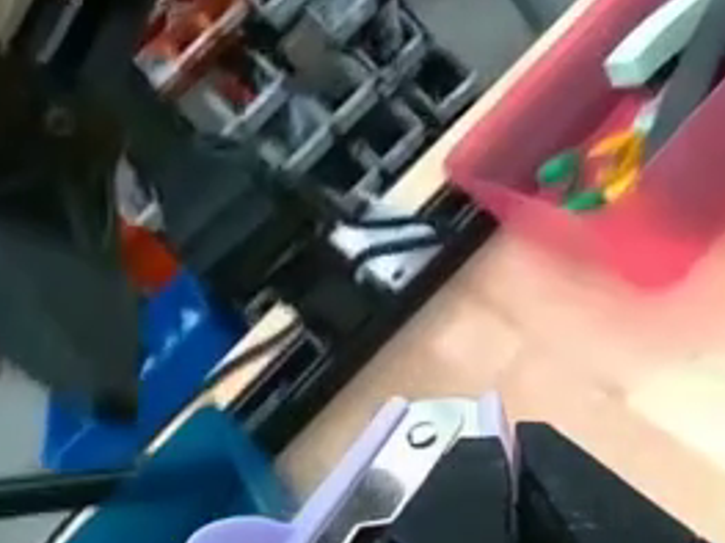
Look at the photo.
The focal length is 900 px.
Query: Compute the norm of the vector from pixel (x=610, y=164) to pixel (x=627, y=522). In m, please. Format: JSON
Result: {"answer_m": 0.502}
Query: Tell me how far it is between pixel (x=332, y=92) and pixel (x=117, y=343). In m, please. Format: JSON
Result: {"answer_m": 2.185}
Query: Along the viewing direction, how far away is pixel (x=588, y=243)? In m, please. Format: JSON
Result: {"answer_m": 0.473}
